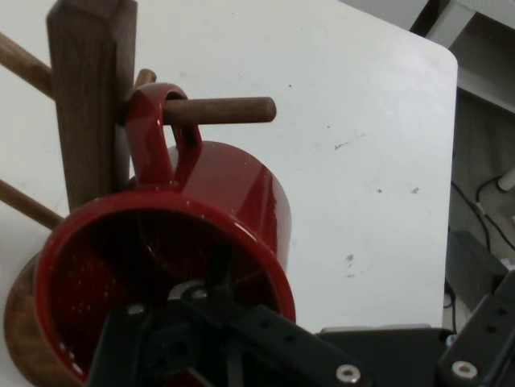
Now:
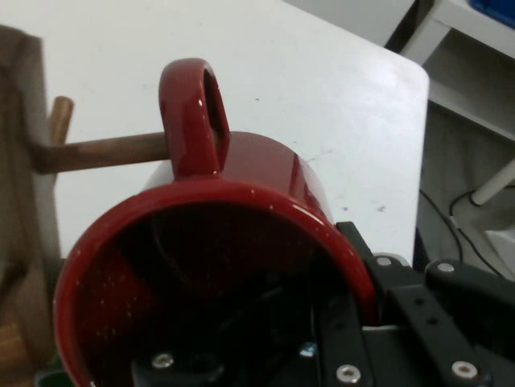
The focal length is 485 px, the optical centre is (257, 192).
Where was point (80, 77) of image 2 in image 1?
hidden
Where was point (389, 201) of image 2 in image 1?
[423, 183]
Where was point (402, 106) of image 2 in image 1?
[433, 90]
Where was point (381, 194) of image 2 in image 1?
[414, 177]
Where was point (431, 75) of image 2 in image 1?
[456, 61]
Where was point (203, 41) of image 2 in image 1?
[237, 30]
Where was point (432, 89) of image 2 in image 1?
[459, 74]
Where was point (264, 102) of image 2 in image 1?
[297, 89]
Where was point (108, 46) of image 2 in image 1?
[147, 37]
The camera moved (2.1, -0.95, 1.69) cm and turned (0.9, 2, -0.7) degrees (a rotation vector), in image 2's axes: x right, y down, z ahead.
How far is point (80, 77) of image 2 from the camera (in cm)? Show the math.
Same point in image 1: hidden, so can't triangulate
Estimated depth ≈ 50.9 cm
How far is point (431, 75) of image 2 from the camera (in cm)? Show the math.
Same point in image 1: (456, 61)
Lens distortion: small
With the camera's turn undone = (456, 61) rotated by (-0.9, -2, 0.7) degrees = (437, 73)
Disparity in x = 437 - 431 = 6 px, too small to triangulate
Estimated depth ≈ 127.1 cm
